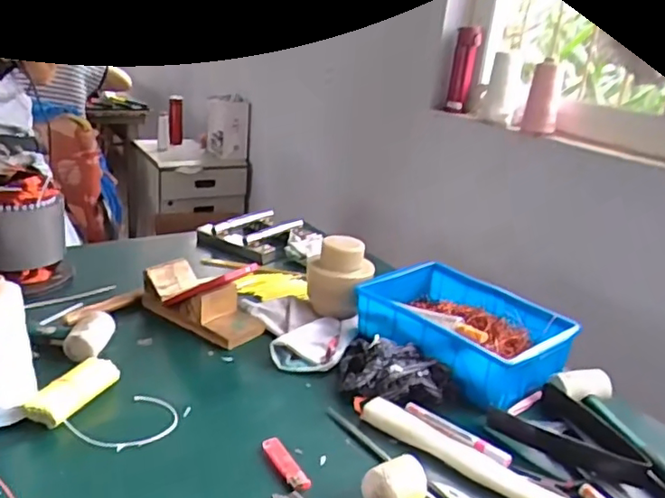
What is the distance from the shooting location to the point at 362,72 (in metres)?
2.275

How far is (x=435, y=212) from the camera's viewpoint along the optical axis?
184.1 centimetres

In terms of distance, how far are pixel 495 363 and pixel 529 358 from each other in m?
0.051

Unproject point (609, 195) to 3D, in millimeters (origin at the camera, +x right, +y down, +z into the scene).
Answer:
(563, -109, 1206)

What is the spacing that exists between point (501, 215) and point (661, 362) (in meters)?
0.609

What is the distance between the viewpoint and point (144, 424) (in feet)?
2.302

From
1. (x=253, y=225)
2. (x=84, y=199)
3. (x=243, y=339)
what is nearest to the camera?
(x=243, y=339)

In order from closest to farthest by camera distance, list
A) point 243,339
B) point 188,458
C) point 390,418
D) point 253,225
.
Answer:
1. point 188,458
2. point 390,418
3. point 243,339
4. point 253,225

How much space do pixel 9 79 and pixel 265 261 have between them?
602 millimetres

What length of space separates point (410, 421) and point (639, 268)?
0.618 m

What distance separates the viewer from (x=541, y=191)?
4.677 ft

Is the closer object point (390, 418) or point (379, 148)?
point (390, 418)

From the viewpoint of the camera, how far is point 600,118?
128.8cm

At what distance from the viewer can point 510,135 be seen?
4.869ft

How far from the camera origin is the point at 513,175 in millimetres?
1508

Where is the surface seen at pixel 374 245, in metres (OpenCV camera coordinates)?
(0.152, -0.011, 2.146)

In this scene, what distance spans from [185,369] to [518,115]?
1.044 m

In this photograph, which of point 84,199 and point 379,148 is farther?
point 379,148

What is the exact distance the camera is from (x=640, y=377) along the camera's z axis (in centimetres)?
117.2

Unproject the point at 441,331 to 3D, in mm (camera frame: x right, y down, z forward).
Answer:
(154, 117, 841)

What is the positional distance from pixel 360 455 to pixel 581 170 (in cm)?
90.1

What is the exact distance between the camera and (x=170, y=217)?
2725 millimetres

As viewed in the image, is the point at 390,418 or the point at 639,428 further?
the point at 639,428
